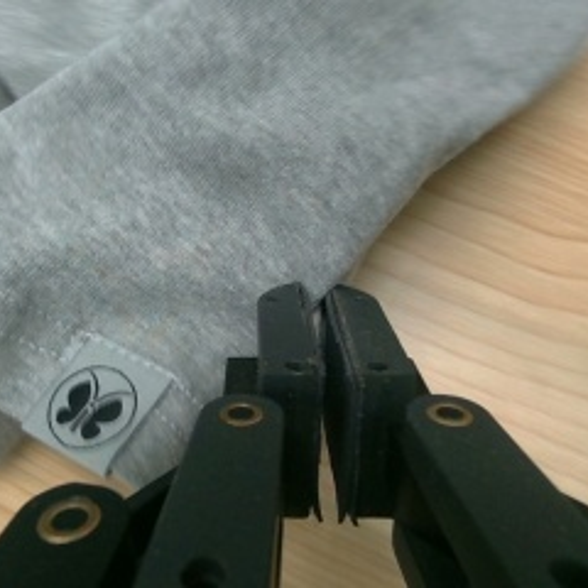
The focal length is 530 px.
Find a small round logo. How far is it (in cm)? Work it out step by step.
Pixel: (91, 407)
Opposite edges: (50, 427), (133, 385)
Size in pixels = √((133 − 50)² + (427 − 385)²) = 93 px
Actual size ≈ 1.7 cm
Depth = focal length × actual size / size in pixels = 530 × 1.7 / 93 = 9.7 cm
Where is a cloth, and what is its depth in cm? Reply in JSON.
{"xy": [91, 231], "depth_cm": 11.3}
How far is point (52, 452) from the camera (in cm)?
11.1
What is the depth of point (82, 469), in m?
0.109
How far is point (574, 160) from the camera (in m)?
0.138
